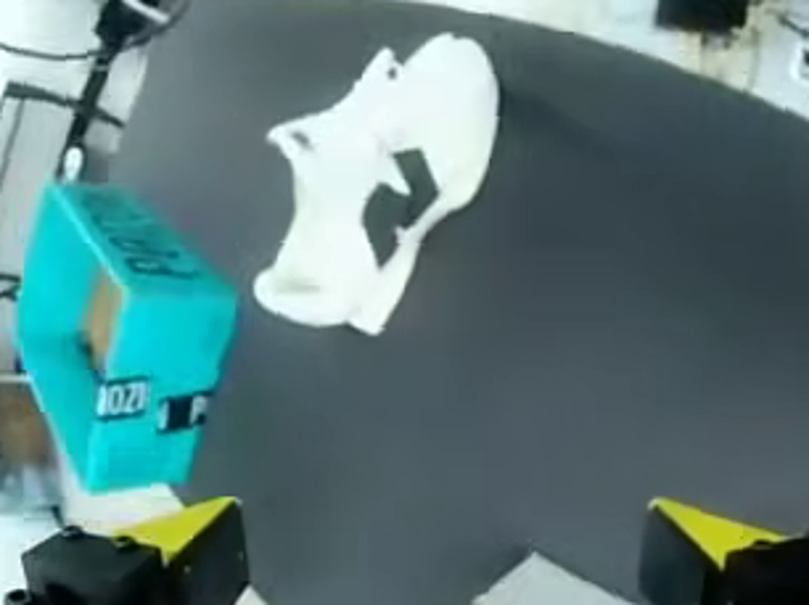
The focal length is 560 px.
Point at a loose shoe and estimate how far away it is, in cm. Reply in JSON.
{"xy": [382, 180], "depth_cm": 43.9}
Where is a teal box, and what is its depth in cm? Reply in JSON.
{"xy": [130, 336], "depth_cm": 51.8}
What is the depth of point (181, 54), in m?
0.784
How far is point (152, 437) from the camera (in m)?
0.598
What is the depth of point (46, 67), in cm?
224.0
